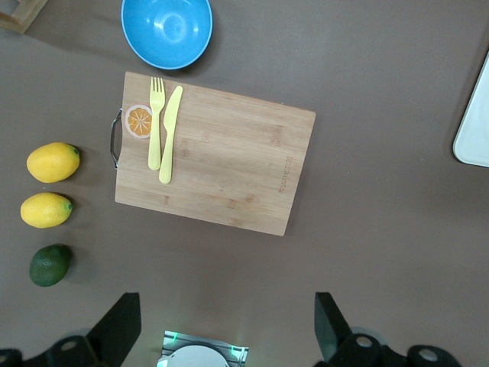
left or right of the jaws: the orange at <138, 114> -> Left
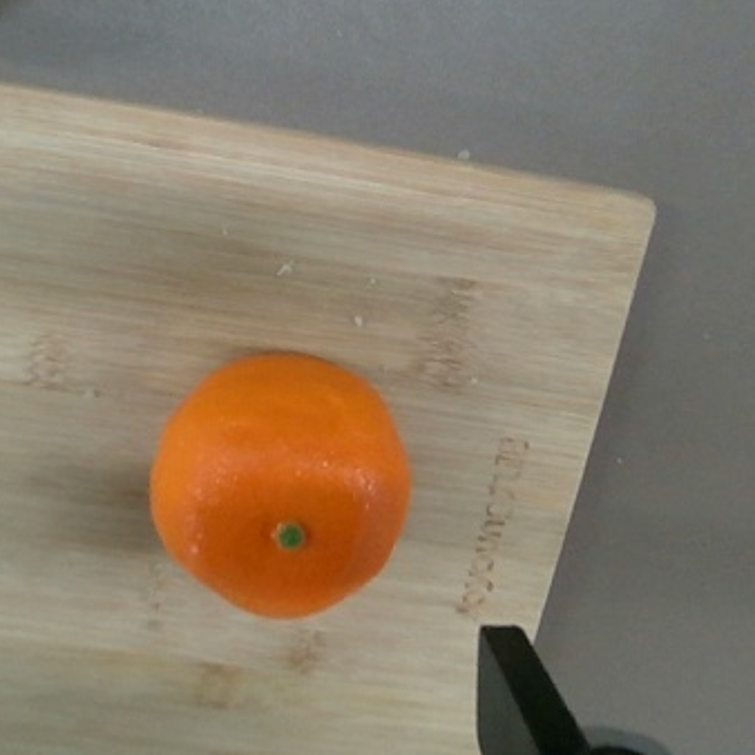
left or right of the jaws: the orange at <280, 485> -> Right
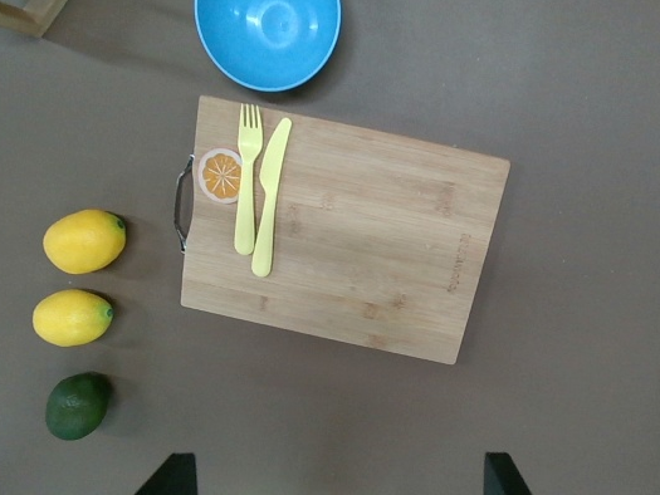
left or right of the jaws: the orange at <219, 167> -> Left
